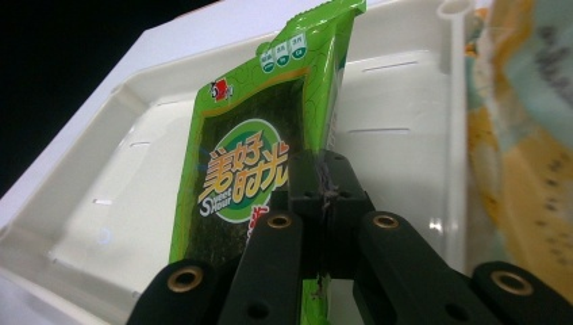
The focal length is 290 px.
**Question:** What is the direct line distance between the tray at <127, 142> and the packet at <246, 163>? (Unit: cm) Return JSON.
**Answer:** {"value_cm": 23.0}

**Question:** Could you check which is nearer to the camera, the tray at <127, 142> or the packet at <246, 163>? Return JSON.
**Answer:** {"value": "packet"}

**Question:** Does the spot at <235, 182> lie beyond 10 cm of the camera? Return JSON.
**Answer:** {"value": true}

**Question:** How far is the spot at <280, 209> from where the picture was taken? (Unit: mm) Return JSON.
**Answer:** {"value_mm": 84}

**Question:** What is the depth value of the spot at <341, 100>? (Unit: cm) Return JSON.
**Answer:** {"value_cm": 19.7}

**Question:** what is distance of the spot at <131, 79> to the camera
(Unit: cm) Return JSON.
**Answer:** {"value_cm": 31.1}

